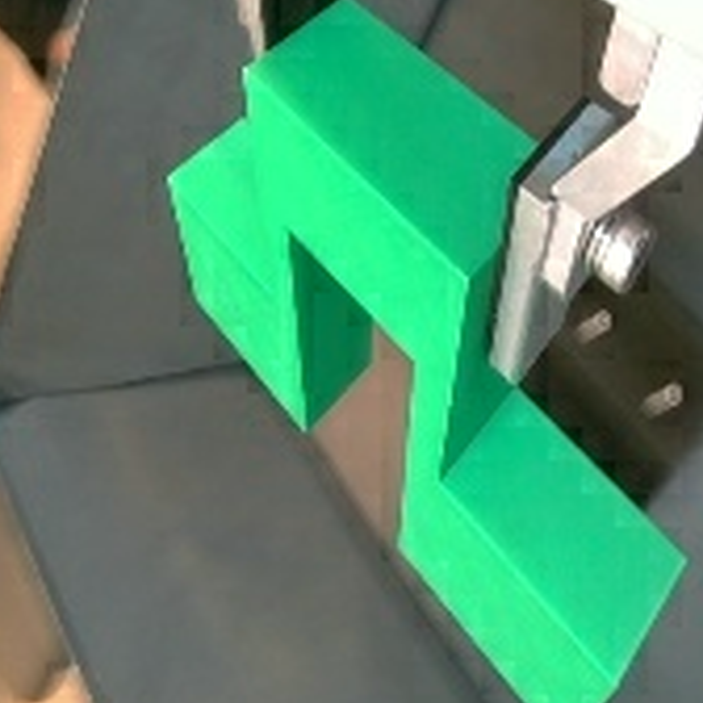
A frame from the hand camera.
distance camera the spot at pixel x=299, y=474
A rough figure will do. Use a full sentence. The camera sees the spot at pixel x=299, y=474 at a depth of 52 cm.
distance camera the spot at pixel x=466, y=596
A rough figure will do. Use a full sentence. The camera sees the spot at pixel x=466, y=596 at a depth of 17 cm.
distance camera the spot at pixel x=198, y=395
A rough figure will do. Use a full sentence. The camera sees the spot at pixel x=198, y=395 at a depth of 55 cm.
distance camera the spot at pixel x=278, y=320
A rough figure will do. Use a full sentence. The camera sees the spot at pixel x=278, y=320 at a depth of 19 cm.
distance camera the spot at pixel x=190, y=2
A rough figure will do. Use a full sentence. The camera sees the spot at pixel x=190, y=2 at a depth of 44 cm.
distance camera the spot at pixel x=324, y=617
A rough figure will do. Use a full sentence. The camera sees the spot at pixel x=324, y=617 at a depth of 47 cm.
